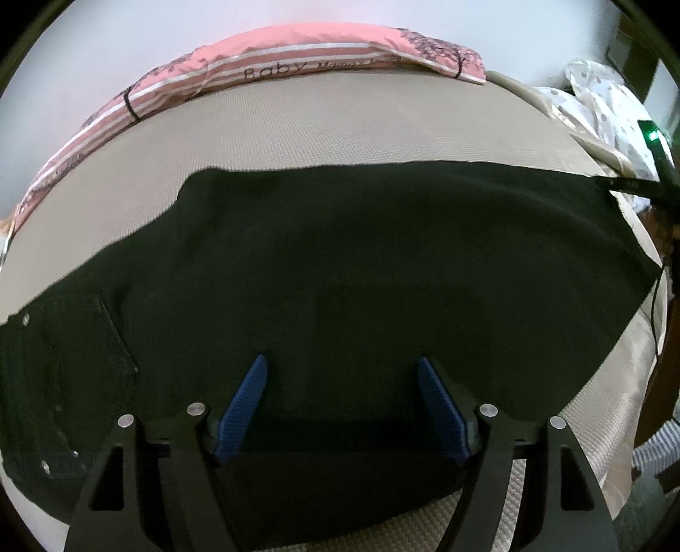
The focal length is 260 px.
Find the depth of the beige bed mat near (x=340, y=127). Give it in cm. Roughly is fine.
I'd say 22 centimetres.

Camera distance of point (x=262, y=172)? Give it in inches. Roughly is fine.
It's 7 inches away.

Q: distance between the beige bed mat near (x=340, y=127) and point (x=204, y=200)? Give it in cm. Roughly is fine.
About 15 centimetres apart.

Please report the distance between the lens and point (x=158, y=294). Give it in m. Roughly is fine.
0.13 metres from the camera.

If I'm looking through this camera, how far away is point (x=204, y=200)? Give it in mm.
It's roughly 151 millimetres from the lens.

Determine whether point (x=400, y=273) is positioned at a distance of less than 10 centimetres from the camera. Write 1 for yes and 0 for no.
0

